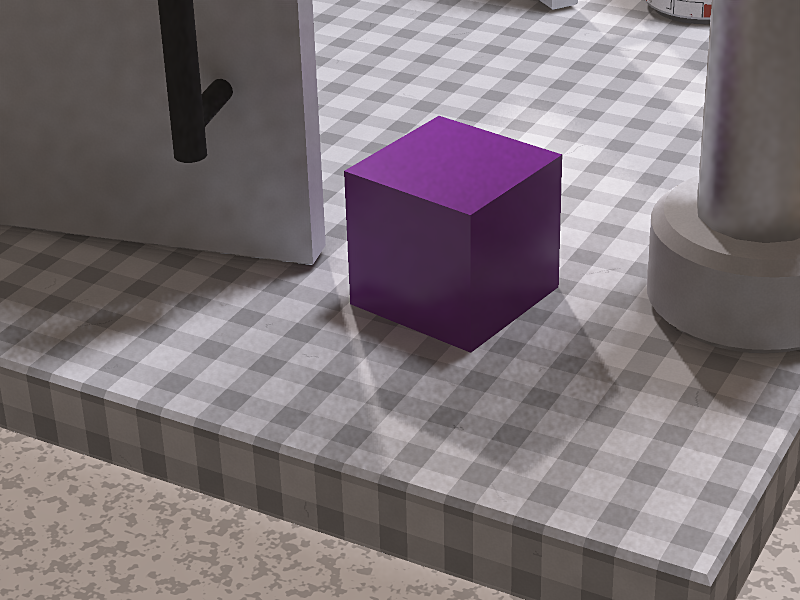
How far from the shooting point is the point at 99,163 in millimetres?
610

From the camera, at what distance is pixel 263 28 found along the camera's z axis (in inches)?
22.16

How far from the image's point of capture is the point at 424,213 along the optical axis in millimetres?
546

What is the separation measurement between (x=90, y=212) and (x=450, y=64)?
0.203 metres

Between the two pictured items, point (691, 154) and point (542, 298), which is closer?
point (542, 298)

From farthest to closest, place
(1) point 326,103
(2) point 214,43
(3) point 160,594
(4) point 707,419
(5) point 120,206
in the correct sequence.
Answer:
(3) point 160,594 > (1) point 326,103 > (5) point 120,206 > (2) point 214,43 > (4) point 707,419

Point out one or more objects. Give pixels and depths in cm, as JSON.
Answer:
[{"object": "cube", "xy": [453, 231], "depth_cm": 54.1}]

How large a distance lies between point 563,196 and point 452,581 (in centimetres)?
82.0

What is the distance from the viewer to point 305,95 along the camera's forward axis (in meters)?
0.574

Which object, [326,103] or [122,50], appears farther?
[326,103]

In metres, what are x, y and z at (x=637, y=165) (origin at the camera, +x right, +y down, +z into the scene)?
(0.092, -0.052, 0.670)

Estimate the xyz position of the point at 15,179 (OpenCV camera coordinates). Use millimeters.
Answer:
(-139, -44, 624)

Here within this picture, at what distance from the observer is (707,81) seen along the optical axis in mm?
540

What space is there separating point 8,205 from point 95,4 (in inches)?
3.70

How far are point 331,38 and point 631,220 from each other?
21.1 centimetres

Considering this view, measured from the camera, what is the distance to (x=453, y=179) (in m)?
0.554

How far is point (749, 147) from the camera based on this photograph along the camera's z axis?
0.532 meters

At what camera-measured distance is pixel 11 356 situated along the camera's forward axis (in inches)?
22.26
